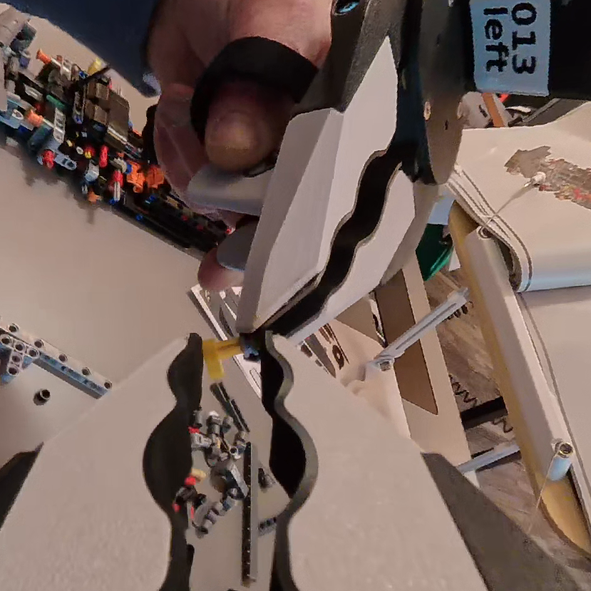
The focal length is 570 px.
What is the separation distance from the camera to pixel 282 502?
1.383ft

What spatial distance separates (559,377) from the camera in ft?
1.452

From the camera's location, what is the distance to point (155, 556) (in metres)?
0.069

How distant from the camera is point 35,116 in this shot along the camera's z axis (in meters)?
0.380

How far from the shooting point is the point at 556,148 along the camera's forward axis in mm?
602

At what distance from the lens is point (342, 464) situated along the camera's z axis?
0.293ft

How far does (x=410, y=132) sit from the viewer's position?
22.2 centimetres

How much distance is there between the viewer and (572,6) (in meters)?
0.216
